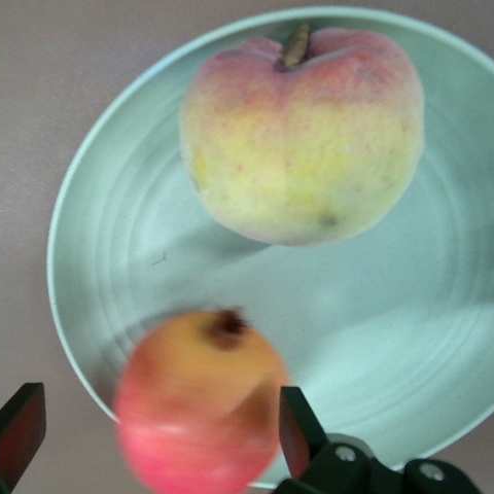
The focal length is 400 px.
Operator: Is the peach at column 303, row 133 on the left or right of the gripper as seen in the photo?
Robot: right
